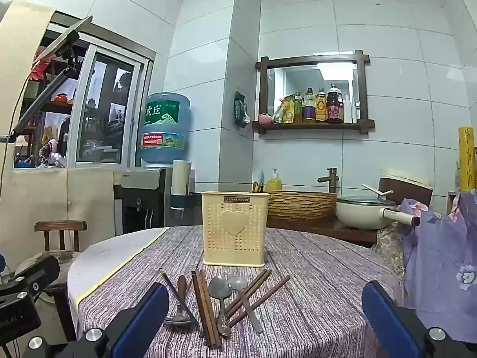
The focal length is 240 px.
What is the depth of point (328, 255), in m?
0.61
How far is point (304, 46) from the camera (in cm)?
137.6
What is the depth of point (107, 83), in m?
1.01
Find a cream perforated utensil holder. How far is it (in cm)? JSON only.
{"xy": [235, 218], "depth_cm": 49.1}
